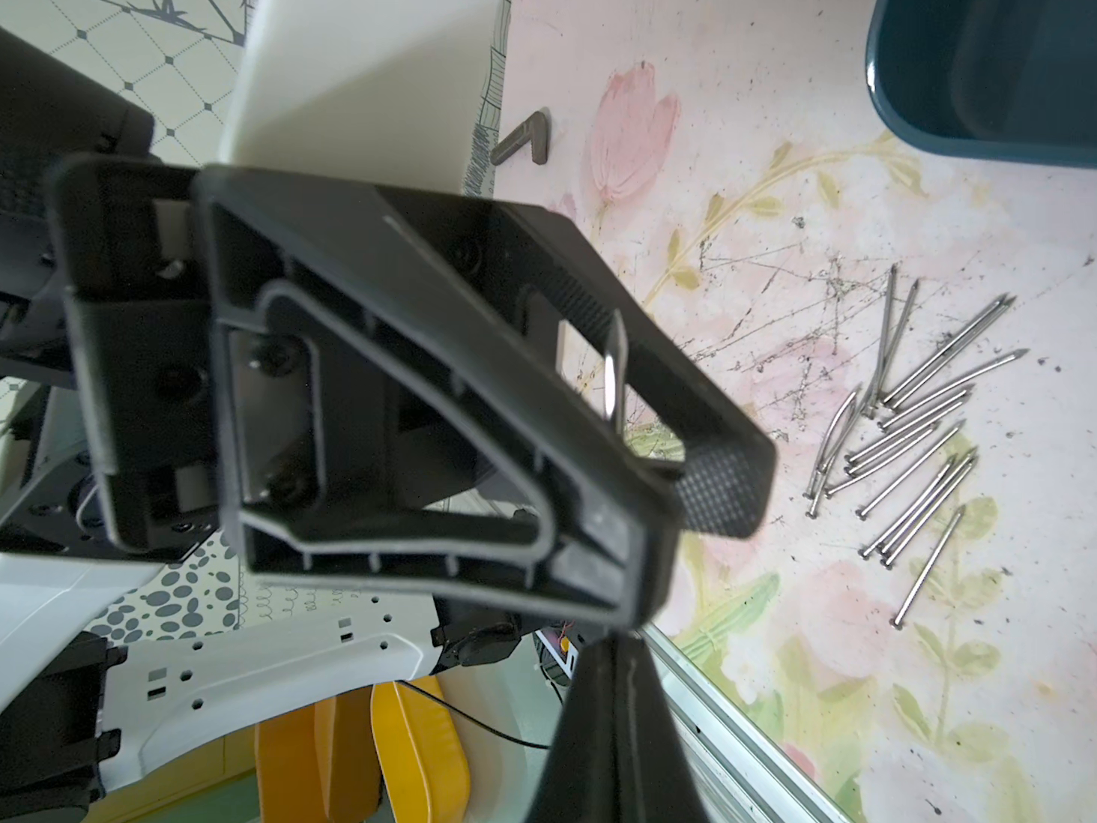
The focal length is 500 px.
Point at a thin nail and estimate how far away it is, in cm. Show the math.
Location: (926, 433)
Edges: (826, 496), (935, 429)
Span in the image = sqrt((935 - 826)^2 + (496 - 429)^2) = 128 px
Real span: about 7.0 cm
Distance = focal length * real span / span in the image = 500 * 7.0 / 128 = 27.3 cm
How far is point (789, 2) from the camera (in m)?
0.32
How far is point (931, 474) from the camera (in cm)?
26.7
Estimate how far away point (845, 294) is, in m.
0.30
